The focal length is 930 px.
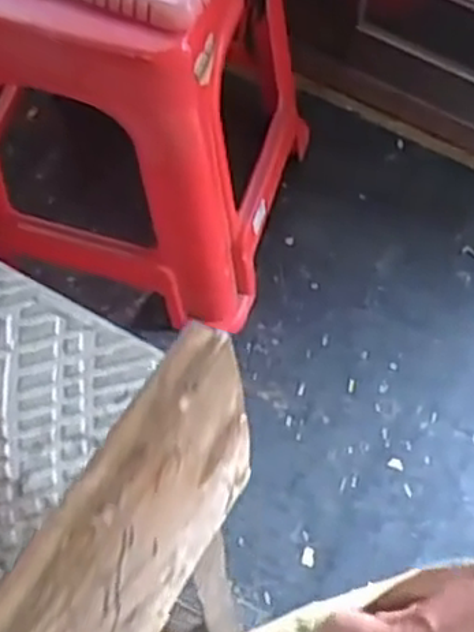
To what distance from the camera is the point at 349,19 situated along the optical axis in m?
1.37

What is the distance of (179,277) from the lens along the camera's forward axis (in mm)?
1103

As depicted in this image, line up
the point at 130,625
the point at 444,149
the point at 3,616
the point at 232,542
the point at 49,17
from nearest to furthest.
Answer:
the point at 3,616, the point at 130,625, the point at 49,17, the point at 232,542, the point at 444,149

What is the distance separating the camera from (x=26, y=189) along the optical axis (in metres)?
1.29

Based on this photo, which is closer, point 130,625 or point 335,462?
point 130,625

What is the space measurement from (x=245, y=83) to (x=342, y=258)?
30.4cm

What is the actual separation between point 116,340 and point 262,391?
78.4 cm

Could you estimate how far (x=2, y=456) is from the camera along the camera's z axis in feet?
1.29

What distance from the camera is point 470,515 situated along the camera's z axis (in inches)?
43.86

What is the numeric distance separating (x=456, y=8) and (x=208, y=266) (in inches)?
18.19

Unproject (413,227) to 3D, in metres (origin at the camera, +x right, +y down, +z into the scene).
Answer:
(0.245, -0.123, 1.278)

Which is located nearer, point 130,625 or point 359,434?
point 130,625

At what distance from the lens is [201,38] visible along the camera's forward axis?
2.938ft

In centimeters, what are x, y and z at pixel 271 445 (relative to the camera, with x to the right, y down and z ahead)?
(4.3, 16.1, 115.3)

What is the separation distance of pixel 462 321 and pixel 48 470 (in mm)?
909

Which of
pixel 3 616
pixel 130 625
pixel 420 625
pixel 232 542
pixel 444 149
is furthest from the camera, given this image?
pixel 444 149

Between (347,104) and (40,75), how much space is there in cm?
57.1

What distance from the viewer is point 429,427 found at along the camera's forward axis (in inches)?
45.51

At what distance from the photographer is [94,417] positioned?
0.40 metres

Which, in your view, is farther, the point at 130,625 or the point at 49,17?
the point at 49,17

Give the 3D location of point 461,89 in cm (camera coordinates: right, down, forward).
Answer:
(31.2, -31.5, 127.5)

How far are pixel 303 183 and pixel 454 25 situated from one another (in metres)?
0.29

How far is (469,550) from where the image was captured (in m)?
1.11
